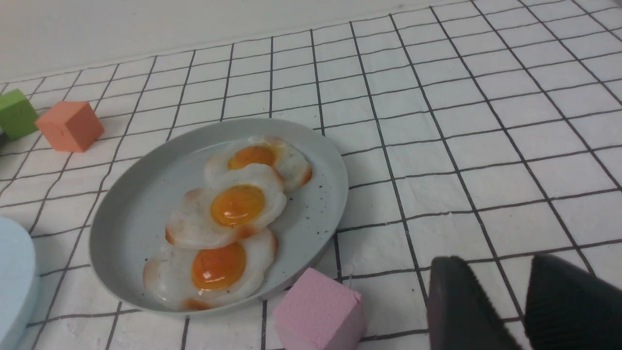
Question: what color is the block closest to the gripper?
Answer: It's pink.

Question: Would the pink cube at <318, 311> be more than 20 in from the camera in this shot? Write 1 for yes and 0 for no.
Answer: 0

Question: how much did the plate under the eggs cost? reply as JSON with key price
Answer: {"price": "can't tell from the photo"}

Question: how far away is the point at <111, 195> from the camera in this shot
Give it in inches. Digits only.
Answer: 13.4

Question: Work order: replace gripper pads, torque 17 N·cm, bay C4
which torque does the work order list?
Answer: 17 N·cm

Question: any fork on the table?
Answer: No, no fork in view.

